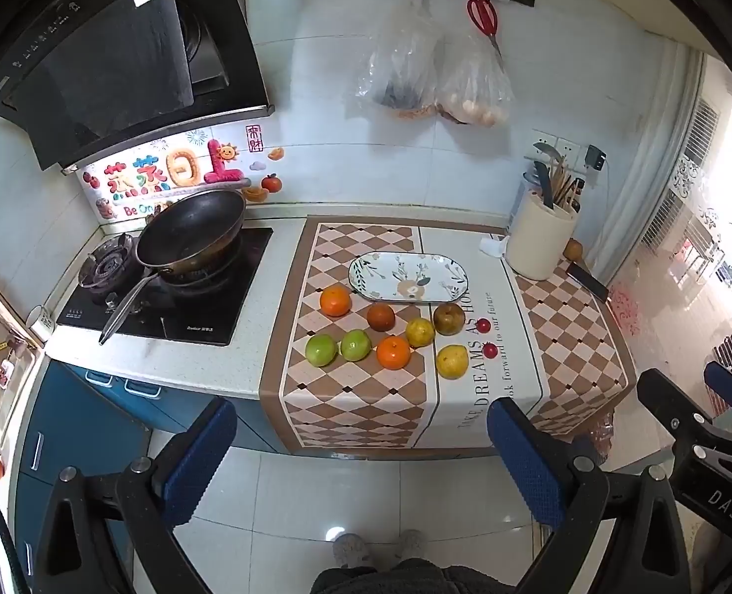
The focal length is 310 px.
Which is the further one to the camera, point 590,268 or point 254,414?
point 590,268

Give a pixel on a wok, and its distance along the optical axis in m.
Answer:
(191, 234), 0.721 m

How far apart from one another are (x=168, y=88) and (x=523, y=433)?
827 mm

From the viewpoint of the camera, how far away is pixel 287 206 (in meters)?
0.856

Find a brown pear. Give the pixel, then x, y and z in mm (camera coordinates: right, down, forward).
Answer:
[449, 319], at (163, 43, 582)

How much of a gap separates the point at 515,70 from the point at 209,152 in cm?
84.0

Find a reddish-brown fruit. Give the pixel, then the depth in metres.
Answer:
(380, 317), 0.596 metres

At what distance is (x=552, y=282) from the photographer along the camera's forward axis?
73.0 centimetres

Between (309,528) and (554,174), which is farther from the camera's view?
(309,528)

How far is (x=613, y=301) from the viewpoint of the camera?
0.756 meters

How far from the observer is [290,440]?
673mm

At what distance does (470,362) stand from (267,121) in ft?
2.452

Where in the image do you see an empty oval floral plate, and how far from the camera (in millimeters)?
(408, 277), 710 millimeters

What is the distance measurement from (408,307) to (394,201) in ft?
1.182

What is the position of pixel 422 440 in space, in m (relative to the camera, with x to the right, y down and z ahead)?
(0.136, 0.340, 0.660)

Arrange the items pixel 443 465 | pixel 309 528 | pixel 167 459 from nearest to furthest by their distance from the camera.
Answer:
pixel 167 459, pixel 309 528, pixel 443 465

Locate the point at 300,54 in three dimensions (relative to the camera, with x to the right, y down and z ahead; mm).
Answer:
(-147, -565, 527)

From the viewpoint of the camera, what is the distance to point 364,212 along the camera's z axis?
0.871 m

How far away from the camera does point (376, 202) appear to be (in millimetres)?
857

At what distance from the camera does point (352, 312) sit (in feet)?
2.113

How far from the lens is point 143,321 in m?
0.604
